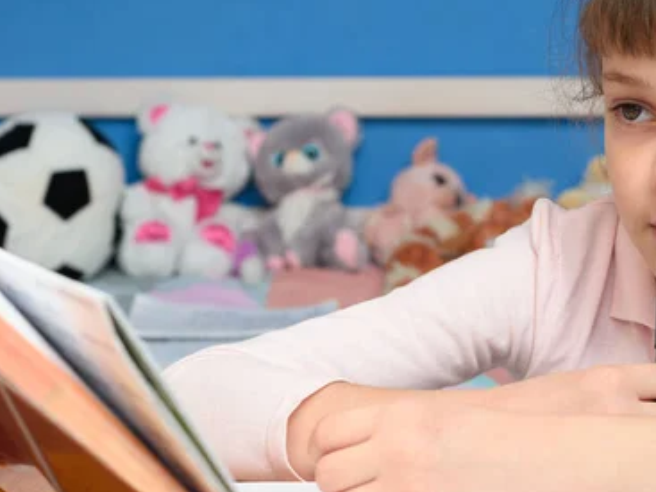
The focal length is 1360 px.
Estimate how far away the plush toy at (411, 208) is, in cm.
257.2
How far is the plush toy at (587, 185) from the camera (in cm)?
248.4
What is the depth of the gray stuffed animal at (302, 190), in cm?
259.2
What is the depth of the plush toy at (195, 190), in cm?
258.4
